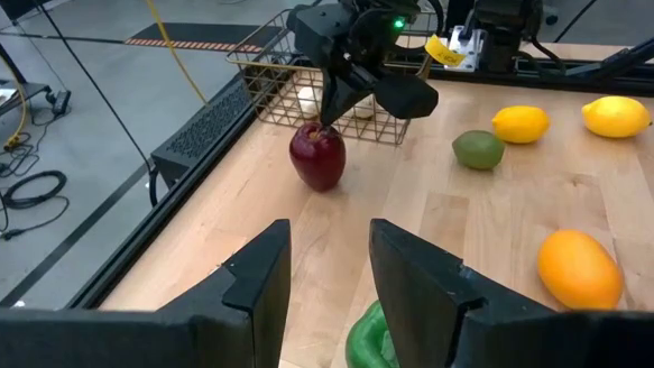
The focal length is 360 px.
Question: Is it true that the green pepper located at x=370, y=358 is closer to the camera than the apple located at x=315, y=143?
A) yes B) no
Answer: A)

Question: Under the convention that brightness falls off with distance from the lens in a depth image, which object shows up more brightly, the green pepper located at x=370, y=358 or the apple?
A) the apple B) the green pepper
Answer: B)

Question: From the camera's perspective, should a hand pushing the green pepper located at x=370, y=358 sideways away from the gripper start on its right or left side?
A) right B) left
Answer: B)

